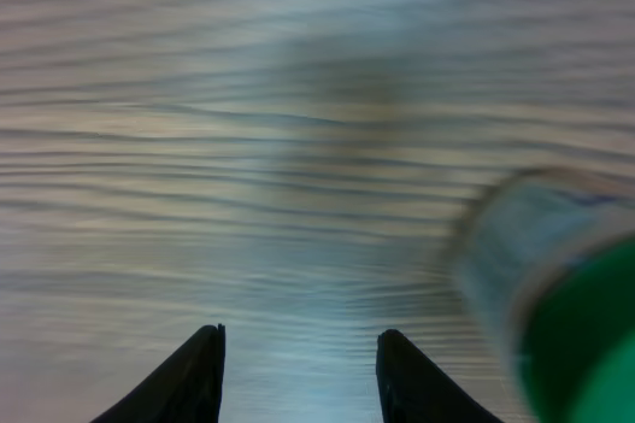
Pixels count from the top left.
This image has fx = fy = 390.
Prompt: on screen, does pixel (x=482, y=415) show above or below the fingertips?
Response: In the shot, pixel (x=482, y=415) is below the fingertips.

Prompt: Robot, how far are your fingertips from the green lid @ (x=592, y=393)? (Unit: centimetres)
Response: Estimated at 6.2 cm.

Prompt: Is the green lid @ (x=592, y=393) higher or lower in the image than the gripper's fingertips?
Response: The green lid @ (x=592, y=393) is lower in the image.

